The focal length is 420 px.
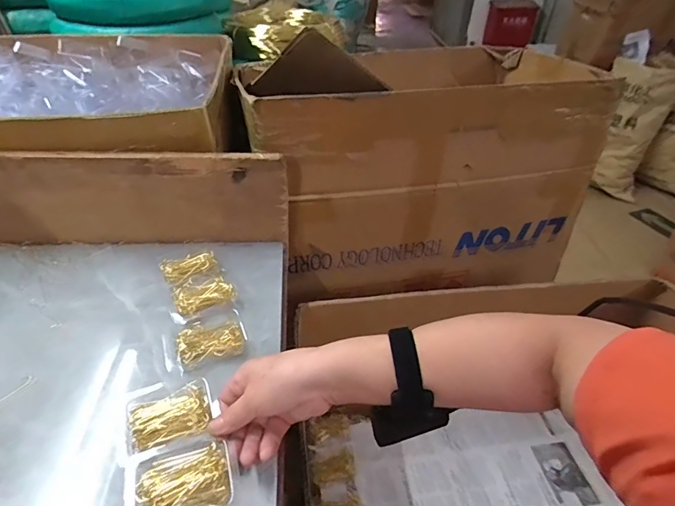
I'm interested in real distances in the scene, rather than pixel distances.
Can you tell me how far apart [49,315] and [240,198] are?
11.01 inches

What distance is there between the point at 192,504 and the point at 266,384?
0.363 feet

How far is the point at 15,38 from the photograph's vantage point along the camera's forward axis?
2.332 ft

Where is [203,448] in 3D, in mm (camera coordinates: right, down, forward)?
(-120, 175, 381)

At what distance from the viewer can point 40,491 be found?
0.37 metres

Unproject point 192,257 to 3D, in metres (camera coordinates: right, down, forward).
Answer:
(-0.200, 0.006, 0.581)

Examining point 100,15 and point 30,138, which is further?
point 100,15

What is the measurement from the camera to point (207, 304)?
52.6 cm

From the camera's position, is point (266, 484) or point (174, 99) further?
point (174, 99)

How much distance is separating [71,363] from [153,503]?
20.7 cm

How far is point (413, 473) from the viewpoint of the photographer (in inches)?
29.96

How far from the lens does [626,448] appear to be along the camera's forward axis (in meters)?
0.26

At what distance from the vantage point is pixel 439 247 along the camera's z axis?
2.567 ft

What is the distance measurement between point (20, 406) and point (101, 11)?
1036mm

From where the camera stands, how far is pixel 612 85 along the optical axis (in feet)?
2.30

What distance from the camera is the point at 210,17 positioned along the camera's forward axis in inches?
48.50

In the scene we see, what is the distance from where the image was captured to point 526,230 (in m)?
0.83

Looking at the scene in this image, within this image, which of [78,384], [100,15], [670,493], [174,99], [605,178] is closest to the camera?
[670,493]

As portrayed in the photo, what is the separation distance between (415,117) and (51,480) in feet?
1.98

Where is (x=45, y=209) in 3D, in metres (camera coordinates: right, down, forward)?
(-0.411, -0.061, 0.583)

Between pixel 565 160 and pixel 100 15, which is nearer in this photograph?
pixel 565 160

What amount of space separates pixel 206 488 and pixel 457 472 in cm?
55.0

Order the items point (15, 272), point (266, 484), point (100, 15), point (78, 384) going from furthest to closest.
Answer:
point (100, 15) > point (15, 272) > point (78, 384) > point (266, 484)
